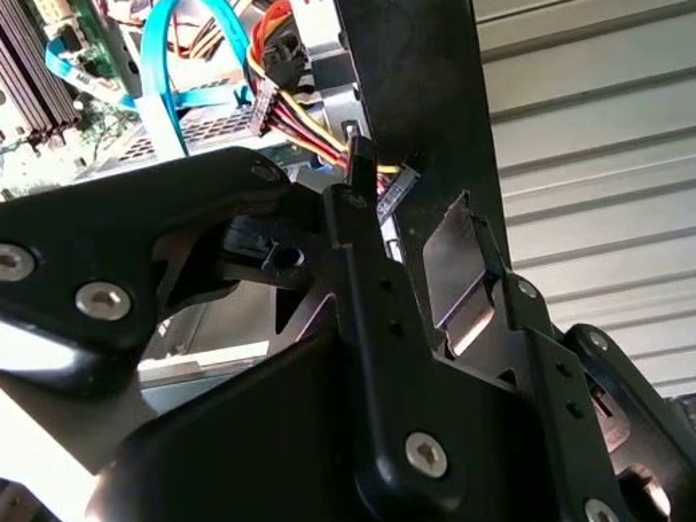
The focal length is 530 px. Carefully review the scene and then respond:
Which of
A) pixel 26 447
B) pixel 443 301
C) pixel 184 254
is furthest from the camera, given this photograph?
pixel 443 301

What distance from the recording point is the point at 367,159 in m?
0.136

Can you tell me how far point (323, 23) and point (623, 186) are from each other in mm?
285

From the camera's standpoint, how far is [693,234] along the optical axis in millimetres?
370

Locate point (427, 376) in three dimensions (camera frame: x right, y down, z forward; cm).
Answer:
(1.2, 1.7, 7.8)

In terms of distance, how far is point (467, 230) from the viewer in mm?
138

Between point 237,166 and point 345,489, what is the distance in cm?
6.5

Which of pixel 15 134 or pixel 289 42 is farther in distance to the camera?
pixel 15 134

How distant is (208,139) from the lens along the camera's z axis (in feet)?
0.655

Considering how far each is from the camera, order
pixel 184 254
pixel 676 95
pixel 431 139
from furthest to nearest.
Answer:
pixel 676 95 → pixel 431 139 → pixel 184 254

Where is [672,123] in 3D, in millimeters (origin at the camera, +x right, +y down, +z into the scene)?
(208, -88, 324)

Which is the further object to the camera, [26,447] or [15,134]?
[15,134]

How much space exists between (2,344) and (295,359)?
3.6 cm

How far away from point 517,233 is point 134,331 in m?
0.344

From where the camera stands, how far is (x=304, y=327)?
0.102 m

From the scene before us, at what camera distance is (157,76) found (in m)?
0.145

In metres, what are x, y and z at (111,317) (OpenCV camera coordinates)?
(-0.030, 0.007, 0.069)

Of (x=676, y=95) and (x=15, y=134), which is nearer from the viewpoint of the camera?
(x=676, y=95)

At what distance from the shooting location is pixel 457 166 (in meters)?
0.161

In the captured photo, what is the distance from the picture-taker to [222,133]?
206 millimetres

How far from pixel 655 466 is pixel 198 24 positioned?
0.293 meters

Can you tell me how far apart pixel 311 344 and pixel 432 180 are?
0.096m

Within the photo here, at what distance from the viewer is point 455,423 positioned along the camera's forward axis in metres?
0.073
